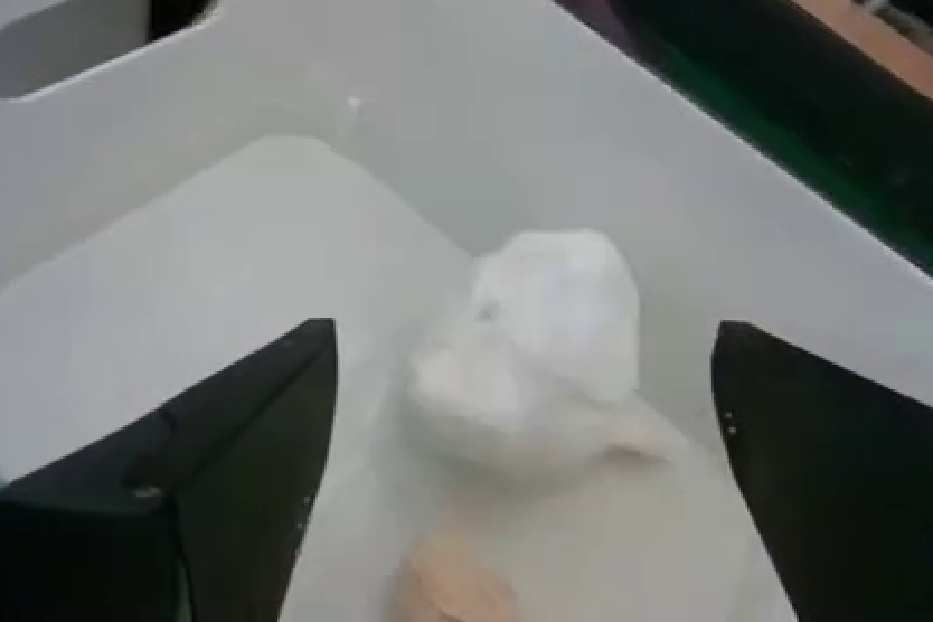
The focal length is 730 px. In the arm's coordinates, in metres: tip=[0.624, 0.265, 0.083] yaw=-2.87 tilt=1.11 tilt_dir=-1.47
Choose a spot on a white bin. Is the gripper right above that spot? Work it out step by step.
White bin: pixel (392, 19)
Going straight down, the gripper lands at: (386, 520)
Offset right in the image ≈ -0.020 m
Offset up in the image ≈ 0.102 m
Image right, in the arm's axes = (cos(yaw), sin(yaw)) = (cos(-2.87), sin(-2.87)) = (-0.963, -0.268)
Image up, in the arm's axes = (-sin(yaw), cos(yaw)) = (0.268, -0.963)
Move = offset right × image right + offset up × image up = -0.020 × (-0.963, -0.268) + 0.102 × (0.268, -0.963) = (0.047, -0.093) m
Target = tip + move = (0.624, 0.265) + (0.047, -0.093) = (0.671, 0.172) m
Length of the move = √(0.047² + (-0.093)²) = 0.104 m
Lined up (within 0.02 m)? 0.104 ≥ 0.02, so no
